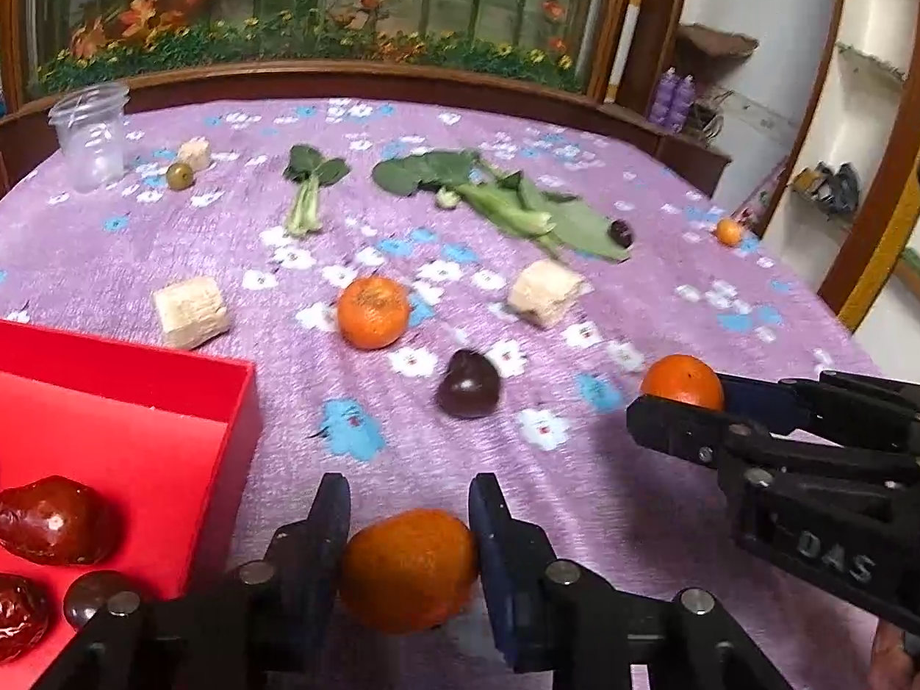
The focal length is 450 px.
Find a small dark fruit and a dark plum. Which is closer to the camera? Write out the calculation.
Small dark fruit: at (622, 232), depth ≈ 32.5 cm
Dark plum: at (469, 384), depth ≈ 17.1 cm
Compare the depths: 17.1 < 32.5
Closer: dark plum
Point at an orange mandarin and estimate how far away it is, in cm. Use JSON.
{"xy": [410, 572], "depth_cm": 9.2}
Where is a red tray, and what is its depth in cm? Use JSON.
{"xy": [67, 355], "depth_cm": 13.9}
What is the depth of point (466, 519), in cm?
14.9
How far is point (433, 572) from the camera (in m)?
0.093
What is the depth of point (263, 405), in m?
0.173
